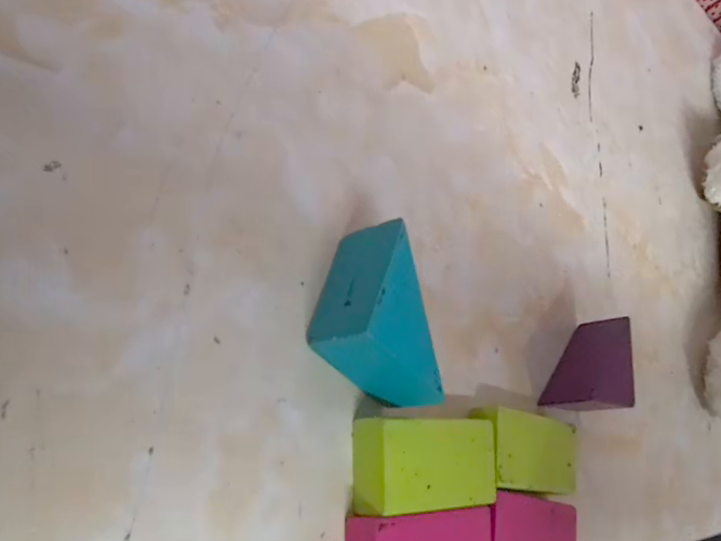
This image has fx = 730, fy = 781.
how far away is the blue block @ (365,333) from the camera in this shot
about 216 mm

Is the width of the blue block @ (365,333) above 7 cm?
no

